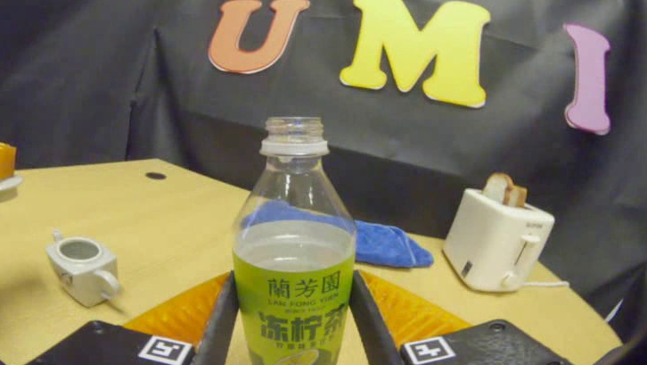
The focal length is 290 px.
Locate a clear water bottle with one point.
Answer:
(292, 267)

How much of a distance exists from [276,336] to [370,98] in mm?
629

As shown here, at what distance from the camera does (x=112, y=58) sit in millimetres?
744

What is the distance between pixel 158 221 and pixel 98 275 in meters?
0.27

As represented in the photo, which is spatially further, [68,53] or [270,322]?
[68,53]

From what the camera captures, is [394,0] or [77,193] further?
[394,0]

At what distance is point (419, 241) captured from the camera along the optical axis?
24.61 inches

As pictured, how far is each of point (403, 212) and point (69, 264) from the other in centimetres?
64.7

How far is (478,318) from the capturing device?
1.074 feet

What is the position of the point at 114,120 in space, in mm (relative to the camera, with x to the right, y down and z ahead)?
(-788, -240, 843)

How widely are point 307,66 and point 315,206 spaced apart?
678 mm

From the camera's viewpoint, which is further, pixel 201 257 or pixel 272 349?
pixel 201 257

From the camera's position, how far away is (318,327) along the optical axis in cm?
12.9

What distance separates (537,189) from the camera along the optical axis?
0.53 m

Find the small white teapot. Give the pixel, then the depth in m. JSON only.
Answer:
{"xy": [82, 270], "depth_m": 0.185}

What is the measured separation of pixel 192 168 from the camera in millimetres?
851

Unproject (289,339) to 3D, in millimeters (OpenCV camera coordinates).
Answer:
(-15, 94, 127)

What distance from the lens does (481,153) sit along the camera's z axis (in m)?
0.57

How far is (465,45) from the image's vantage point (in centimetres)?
56.2
